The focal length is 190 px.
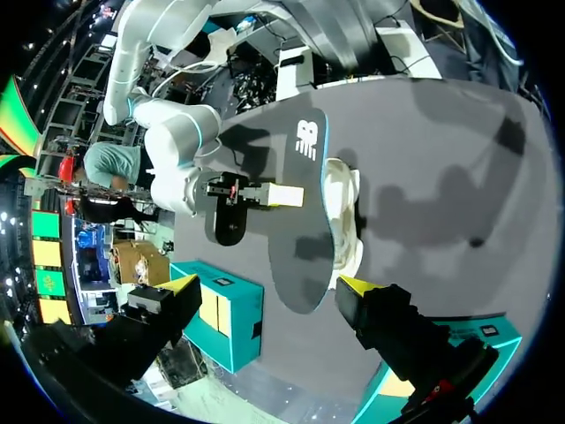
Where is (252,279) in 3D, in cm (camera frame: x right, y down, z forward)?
(-7.6, 21.8, 56.8)

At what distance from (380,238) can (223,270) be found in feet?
1.75

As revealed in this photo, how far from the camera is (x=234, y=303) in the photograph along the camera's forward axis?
435mm

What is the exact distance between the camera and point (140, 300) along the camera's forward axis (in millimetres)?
61

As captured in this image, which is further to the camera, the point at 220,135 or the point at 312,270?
the point at 220,135

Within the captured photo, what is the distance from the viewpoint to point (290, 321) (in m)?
0.48

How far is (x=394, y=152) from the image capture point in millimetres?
356

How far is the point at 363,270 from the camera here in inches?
15.15

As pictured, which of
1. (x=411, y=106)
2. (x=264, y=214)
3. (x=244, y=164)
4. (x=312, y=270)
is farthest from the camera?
(x=244, y=164)

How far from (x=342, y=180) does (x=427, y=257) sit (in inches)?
10.43

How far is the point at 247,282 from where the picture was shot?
1.851 feet

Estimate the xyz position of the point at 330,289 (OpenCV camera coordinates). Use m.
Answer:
(0.137, 0.195, 0.425)

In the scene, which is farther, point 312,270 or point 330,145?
point 330,145

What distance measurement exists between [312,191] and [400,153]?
0.997 ft

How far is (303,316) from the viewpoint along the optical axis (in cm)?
45.8

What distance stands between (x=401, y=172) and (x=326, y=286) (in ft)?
1.07

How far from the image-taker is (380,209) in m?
0.37

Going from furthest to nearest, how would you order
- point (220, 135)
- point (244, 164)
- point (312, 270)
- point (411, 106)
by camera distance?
point (220, 135), point (244, 164), point (411, 106), point (312, 270)

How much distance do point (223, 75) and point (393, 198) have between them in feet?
9.29

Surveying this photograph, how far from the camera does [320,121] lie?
0.21m

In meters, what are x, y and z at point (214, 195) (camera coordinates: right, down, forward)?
(-0.079, -0.020, 0.231)

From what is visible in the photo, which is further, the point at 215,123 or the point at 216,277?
the point at 216,277

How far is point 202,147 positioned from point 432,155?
2.855ft
